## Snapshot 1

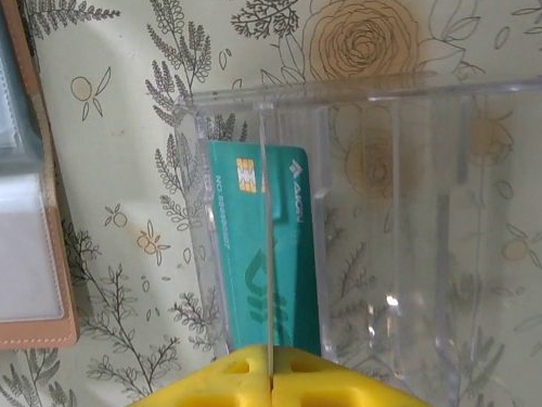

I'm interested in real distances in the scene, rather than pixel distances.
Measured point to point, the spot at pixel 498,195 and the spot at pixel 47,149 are 6.9 inches apart.
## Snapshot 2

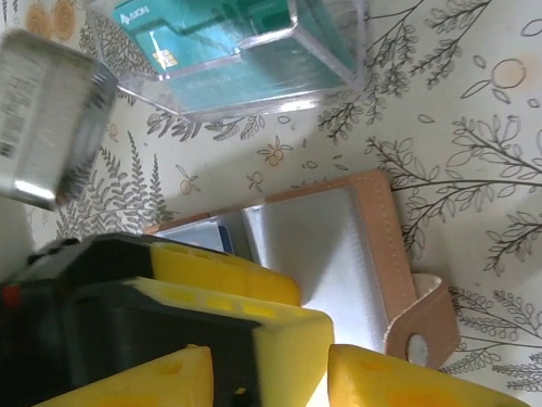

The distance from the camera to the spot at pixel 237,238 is 8.2 inches.
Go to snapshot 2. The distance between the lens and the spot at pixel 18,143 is 4.1 inches.
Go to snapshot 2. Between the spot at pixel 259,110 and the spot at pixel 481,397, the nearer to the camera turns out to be the spot at pixel 481,397.
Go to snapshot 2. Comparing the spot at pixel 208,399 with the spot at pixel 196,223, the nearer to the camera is the spot at pixel 208,399.
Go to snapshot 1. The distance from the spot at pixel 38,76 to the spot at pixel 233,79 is 2.9 inches.
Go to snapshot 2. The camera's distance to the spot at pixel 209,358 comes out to 3.5 inches.
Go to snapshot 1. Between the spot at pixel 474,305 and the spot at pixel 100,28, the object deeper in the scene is the spot at pixel 474,305.
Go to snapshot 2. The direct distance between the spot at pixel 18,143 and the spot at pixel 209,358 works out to 2.8 inches.
